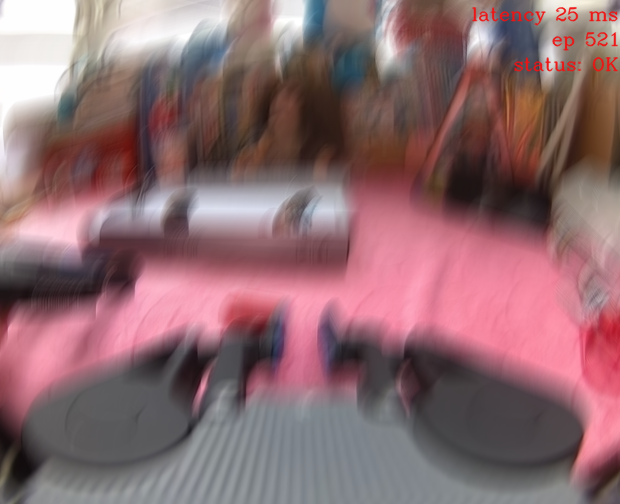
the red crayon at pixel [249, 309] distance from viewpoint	181 mm.
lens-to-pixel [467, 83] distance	331 mm.
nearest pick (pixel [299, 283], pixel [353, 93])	Pixel [299, 283].
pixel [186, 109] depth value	596 mm.
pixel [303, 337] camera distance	172 mm.
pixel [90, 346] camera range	147 mm.
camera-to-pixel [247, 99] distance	604 mm.
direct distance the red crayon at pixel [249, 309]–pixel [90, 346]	118 mm.
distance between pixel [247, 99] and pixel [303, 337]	604 mm.
